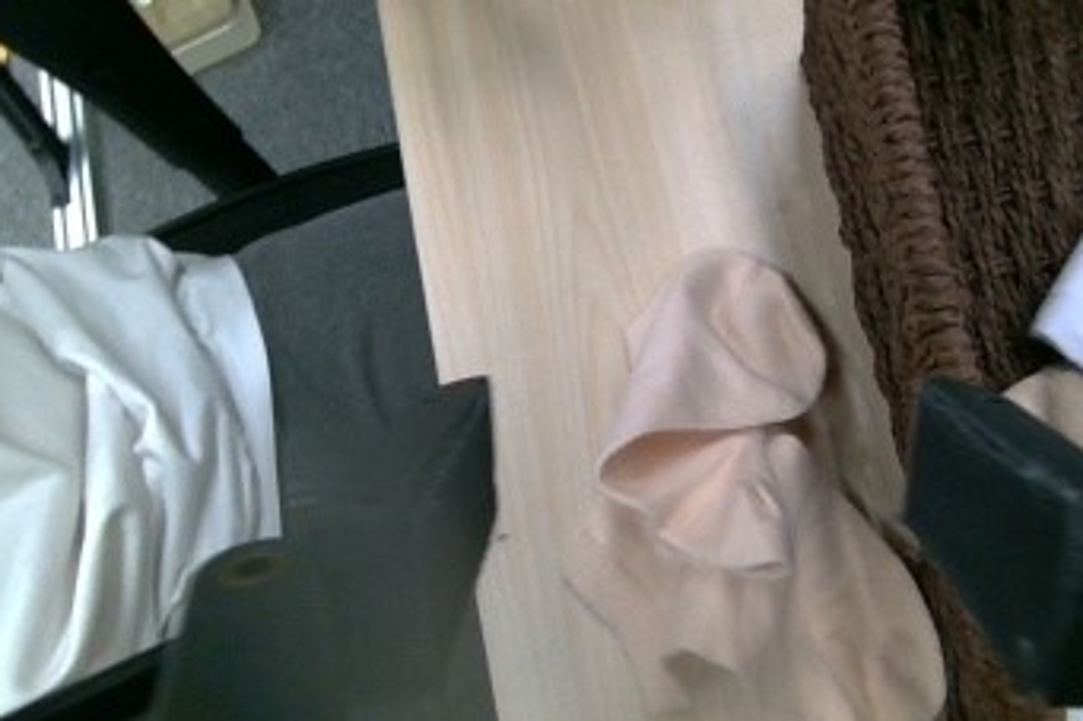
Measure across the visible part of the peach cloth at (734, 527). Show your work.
Actual span ≈ 10.0 cm
Edge pixels: (576, 590), (833, 488)
Span in the image = √((833 - 576)² + (590 - 488)²) = 277 px
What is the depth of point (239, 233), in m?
0.51
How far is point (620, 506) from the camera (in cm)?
25.7
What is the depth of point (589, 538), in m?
0.26
